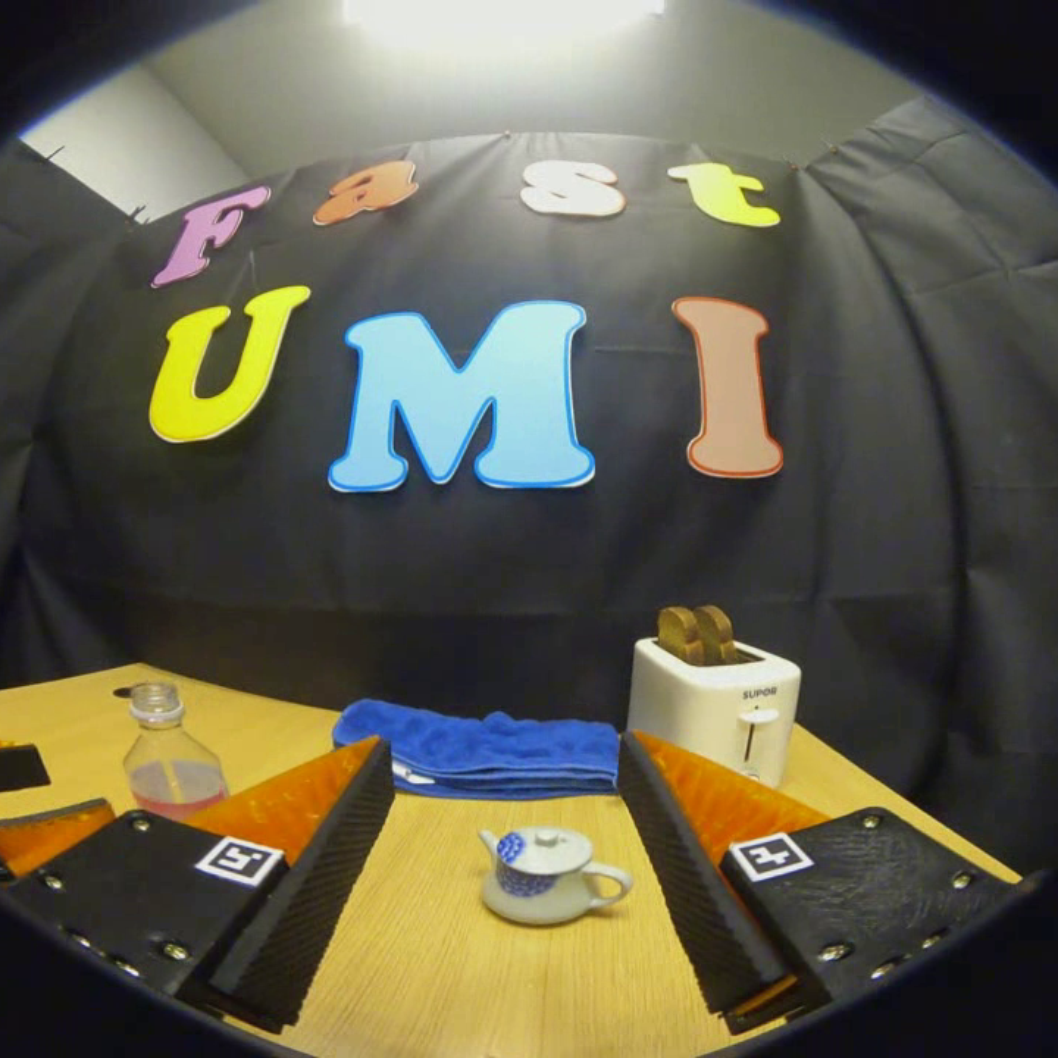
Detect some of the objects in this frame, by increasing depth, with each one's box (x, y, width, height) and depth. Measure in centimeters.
clear bottle: [123, 682, 105, 139]; 16.6 cm
white and blue teapot: [479, 827, 153, 97]; 20.8 cm
white toaster: [627, 638, 174, 150]; 33.7 cm
blue towel: [332, 699, 287, 100]; 44.9 cm
brown letter I: [672, 297, 111, 181]; 58.4 cm
yellow letter U: [150, 285, 162, 157]; 59.8 cm
blue letter M: [329, 301, 265, 191]; 60.0 cm

